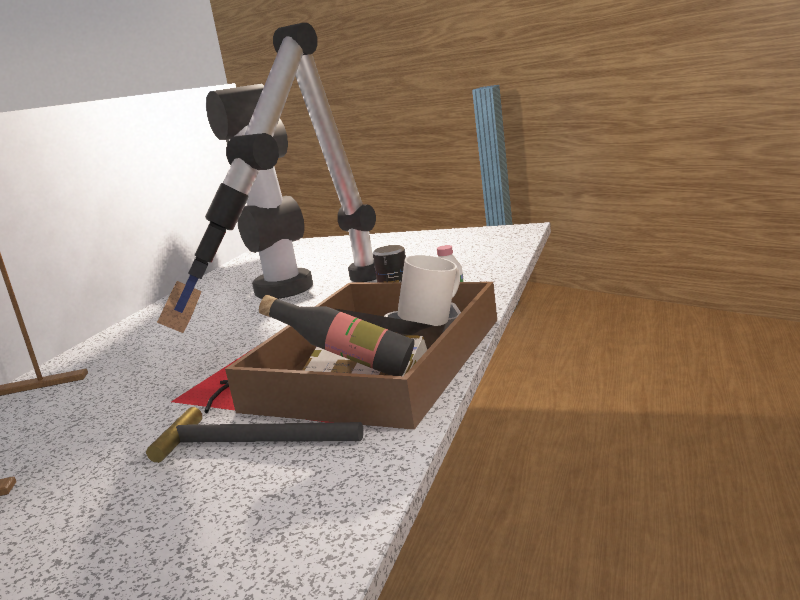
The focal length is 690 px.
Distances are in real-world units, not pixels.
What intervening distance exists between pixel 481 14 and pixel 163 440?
10.799 ft

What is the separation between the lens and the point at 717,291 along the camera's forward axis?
3.189 meters

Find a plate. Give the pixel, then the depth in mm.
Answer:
(389,322), 1053 mm

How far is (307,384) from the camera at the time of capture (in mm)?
980

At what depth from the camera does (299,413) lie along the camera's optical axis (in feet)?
3.298

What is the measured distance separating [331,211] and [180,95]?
3386mm

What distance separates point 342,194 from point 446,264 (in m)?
0.485

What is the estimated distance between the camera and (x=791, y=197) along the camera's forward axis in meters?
2.830

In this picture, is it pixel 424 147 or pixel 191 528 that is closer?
pixel 191 528

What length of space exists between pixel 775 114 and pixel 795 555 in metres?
1.826

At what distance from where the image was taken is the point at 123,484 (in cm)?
90.5

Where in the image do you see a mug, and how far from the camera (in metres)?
(427, 289), 1.102 metres

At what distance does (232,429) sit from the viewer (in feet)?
3.143

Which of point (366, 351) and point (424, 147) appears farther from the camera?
point (424, 147)

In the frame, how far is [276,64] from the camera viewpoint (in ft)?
4.350

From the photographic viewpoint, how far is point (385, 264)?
137.3cm

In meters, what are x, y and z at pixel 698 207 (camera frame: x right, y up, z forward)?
(1.354, 0.420, 3.129)

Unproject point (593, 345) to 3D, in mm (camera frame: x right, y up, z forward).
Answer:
(853, -200, 3040)

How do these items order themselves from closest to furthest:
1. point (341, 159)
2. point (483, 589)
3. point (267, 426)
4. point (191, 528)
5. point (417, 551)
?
1. point (191, 528)
2. point (267, 426)
3. point (341, 159)
4. point (483, 589)
5. point (417, 551)
